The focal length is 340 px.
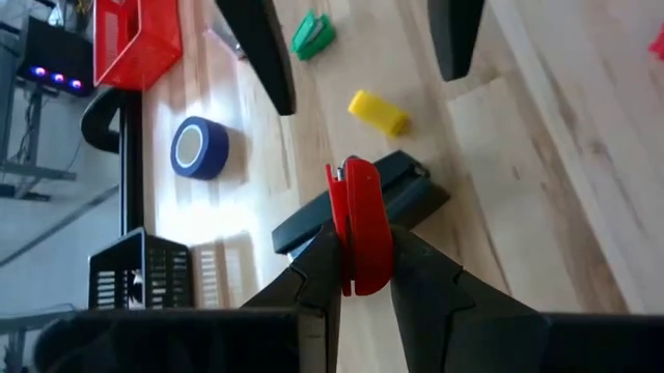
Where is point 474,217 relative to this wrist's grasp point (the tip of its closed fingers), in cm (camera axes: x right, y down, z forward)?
(7.0, -0.3, 8.2)

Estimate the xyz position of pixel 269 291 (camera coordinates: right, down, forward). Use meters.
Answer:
(-0.013, 0.020, 0.065)

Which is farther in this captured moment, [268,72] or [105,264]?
[105,264]

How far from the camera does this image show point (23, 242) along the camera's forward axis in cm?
313.1

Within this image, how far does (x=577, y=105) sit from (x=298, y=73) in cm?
20.5

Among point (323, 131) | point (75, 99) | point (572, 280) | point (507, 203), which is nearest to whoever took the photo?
point (572, 280)

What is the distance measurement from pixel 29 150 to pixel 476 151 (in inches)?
149.72

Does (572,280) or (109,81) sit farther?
(109,81)

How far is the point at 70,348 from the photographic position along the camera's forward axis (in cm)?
3.5

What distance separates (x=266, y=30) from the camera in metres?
0.07

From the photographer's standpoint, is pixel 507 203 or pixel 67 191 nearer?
pixel 507 203

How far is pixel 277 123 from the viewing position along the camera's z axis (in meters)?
0.30

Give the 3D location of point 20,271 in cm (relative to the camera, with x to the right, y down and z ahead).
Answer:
(-288.4, 75.9, 305.5)

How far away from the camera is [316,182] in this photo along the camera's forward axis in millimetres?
261

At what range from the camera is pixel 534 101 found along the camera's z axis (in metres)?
0.18

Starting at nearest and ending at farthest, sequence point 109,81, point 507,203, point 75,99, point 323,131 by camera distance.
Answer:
point 507,203 → point 323,131 → point 109,81 → point 75,99

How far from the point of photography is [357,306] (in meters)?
0.22

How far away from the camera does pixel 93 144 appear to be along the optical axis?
1.517 ft

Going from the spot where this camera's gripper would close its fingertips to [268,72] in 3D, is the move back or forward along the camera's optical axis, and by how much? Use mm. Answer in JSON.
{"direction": "back", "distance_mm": 30}

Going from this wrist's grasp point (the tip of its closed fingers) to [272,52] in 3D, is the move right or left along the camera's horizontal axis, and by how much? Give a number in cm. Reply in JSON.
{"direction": "left", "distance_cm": 2.4}

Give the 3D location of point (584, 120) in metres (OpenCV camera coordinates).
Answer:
(0.127, -0.035, 0.168)

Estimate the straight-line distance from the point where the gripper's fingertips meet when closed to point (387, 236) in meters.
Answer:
0.02

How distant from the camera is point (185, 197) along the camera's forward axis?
1.180ft

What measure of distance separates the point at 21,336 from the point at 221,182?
3086mm

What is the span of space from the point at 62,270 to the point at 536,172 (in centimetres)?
345.4

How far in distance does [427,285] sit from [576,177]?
13.9 cm

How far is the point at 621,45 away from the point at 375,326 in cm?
20.4
